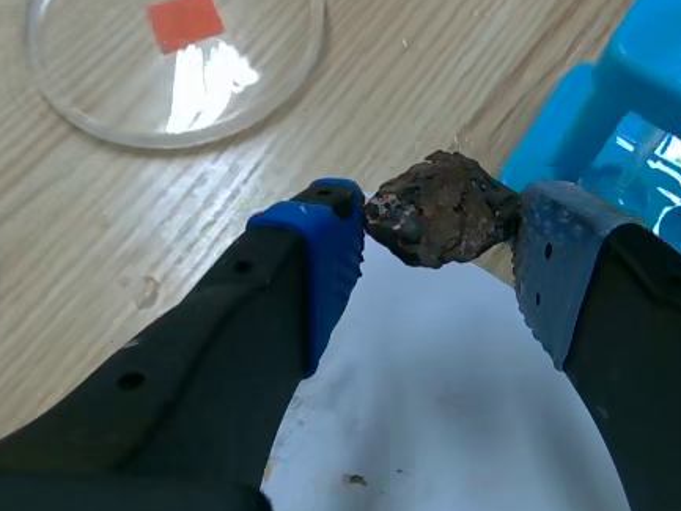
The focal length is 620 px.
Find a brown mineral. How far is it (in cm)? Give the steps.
Pixel: (441, 208)
Opposite edges: (388, 248), (496, 180)
Size in pixels = sqrt((496 - 388)^2 + (248 - 180)^2) = 128 px
Real size: about 2.7 cm
Depth = focal length * real size / size in pixels = 620 * 2.7 / 128 = 13.1 cm
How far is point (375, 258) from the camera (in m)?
0.16
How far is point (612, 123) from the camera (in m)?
0.14
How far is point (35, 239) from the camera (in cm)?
16.3
